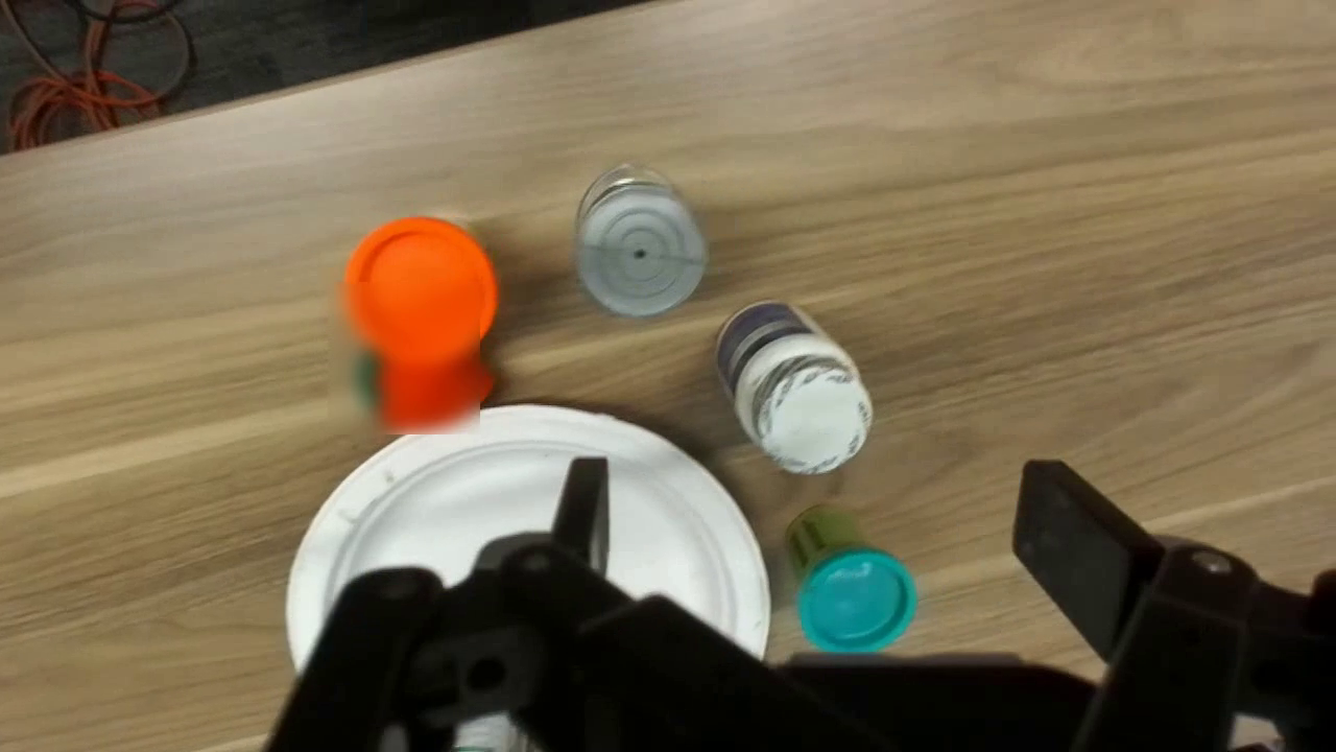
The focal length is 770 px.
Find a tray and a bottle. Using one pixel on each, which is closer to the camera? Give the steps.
Tray: pixel (673, 527), depth ≈ 36.0 cm
Bottle: pixel (794, 390), depth ≈ 25.8 cm
Comparison: 25.8 < 36.0
Closer: bottle
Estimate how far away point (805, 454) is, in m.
0.266
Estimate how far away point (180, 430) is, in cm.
33.0
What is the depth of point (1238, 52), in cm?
31.5
